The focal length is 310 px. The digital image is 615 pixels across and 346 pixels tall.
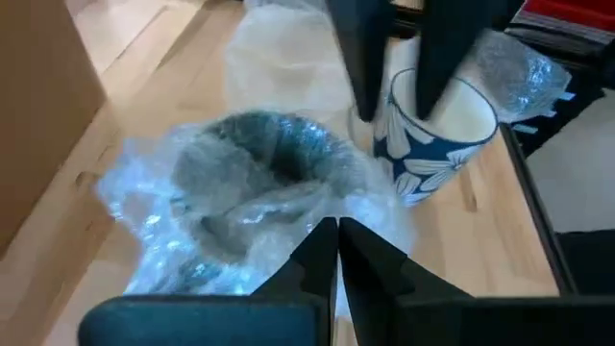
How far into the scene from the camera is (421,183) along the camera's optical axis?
25.5 centimetres

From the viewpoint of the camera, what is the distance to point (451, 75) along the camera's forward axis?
13.3 cm

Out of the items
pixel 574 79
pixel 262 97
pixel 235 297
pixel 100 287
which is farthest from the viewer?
pixel 574 79

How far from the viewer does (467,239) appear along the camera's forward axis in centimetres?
29.4

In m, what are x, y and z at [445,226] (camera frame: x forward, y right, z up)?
(0.300, 0.131, -0.048)

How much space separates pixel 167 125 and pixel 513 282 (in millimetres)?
359

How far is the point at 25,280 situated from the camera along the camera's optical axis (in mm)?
210

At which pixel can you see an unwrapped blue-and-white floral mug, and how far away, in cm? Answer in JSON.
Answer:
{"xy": [430, 134], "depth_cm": 21.5}

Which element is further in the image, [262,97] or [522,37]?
[522,37]

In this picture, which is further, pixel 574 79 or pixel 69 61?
pixel 574 79

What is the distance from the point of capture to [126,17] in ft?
1.346

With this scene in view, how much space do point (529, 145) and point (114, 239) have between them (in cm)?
72.6

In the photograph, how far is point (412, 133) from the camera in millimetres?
224

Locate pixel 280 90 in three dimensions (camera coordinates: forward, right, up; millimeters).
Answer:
(373, -36, 102)

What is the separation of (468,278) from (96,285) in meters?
0.294

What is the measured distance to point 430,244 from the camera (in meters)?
0.284

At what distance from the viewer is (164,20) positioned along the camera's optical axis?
421mm
